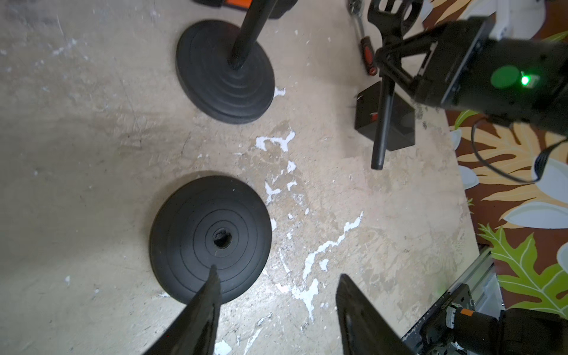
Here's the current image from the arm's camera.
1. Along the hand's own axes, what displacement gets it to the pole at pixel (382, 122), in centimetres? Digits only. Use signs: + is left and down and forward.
[-13.1, -2.8, 19.7]
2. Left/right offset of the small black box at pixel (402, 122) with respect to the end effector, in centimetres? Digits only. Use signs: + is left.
-19.9
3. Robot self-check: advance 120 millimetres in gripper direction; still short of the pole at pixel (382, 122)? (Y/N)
Y.
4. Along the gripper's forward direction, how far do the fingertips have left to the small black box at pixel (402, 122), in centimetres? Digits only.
26.6
